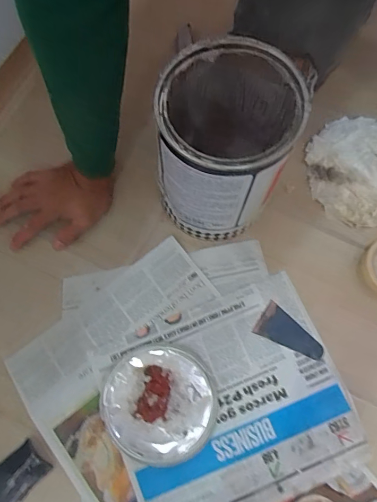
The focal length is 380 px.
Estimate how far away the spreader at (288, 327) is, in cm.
52.9
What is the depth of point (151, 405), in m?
0.499
